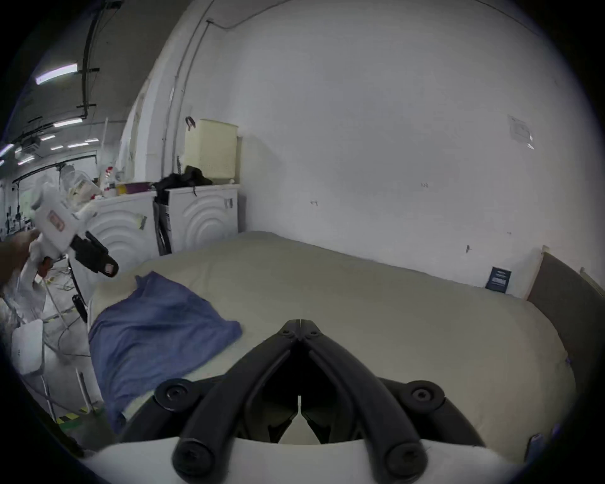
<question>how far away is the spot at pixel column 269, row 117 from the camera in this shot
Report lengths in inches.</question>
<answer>44.8 inches</answer>
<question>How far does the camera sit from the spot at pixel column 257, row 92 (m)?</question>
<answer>1.124 metres</answer>
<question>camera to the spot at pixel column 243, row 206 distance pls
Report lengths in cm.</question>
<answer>147.6 centimetres</answer>
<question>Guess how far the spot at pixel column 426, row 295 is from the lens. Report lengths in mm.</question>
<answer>622 millimetres</answer>
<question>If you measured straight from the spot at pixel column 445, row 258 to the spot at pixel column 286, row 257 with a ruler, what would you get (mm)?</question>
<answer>898 millimetres</answer>
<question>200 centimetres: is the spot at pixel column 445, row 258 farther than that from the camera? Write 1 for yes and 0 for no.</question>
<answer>0</answer>
